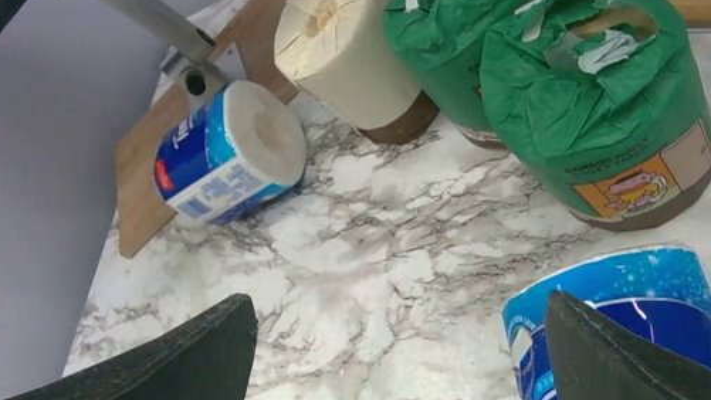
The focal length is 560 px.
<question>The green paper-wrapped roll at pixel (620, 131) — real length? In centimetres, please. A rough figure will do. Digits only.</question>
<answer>15</answer>
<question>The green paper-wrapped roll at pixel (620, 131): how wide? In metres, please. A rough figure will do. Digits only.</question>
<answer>0.09</answer>
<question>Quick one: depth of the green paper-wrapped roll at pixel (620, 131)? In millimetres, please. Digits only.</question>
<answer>259</answer>
